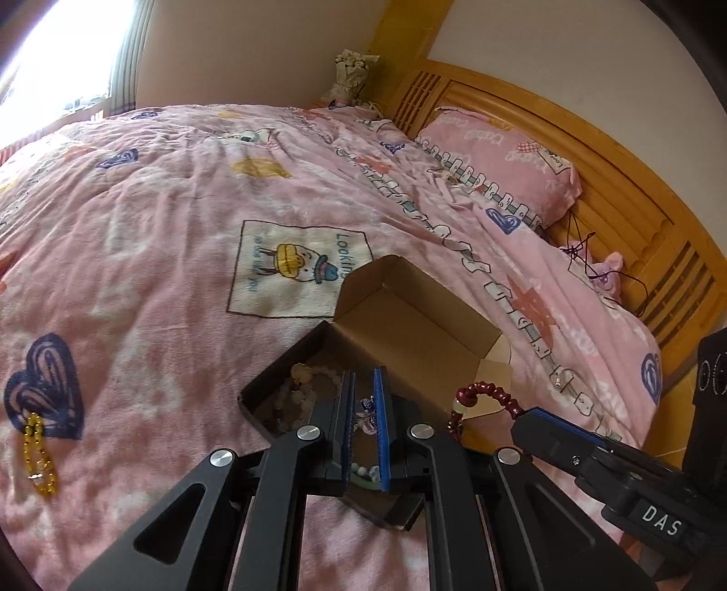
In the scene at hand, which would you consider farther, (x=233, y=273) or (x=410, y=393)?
(x=233, y=273)

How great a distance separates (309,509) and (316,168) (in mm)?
603

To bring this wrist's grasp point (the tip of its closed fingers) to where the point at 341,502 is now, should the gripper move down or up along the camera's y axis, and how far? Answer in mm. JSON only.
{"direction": "down", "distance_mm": 108}

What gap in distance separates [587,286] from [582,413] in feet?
1.050

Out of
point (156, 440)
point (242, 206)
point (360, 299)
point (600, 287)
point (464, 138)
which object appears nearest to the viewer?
point (156, 440)

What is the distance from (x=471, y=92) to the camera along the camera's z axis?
88.0cm

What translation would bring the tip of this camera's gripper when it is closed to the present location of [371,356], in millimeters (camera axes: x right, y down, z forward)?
(8, 0, 96)

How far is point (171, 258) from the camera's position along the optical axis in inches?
10.14

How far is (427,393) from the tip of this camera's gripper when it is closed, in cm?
10.8

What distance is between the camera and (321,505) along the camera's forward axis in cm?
16.9

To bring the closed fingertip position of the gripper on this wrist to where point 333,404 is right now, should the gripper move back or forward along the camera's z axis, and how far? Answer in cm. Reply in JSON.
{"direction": "back", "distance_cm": 3.4}

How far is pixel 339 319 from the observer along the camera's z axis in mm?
240

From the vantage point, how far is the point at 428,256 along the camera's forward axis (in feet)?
1.452

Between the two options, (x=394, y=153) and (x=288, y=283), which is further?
(x=394, y=153)

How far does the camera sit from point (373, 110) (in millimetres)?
1304

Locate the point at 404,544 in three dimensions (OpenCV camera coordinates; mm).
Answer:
(33, 180, 160)

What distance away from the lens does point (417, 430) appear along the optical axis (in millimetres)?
78

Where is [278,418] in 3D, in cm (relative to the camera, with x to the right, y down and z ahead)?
(-6.5, 8.2, 20.0)

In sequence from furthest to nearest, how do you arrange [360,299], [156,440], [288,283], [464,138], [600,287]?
[464,138]
[600,287]
[288,283]
[360,299]
[156,440]

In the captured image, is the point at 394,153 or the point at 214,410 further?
the point at 394,153

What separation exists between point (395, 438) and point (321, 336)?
0.543 ft

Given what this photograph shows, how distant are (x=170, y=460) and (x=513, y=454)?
218 millimetres

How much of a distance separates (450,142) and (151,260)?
106.5cm

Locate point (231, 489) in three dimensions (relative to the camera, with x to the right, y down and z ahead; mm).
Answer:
(-34, 47, 57)

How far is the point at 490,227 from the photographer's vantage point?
63.0cm

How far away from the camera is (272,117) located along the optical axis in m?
0.815

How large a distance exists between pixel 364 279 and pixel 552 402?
31.2 cm
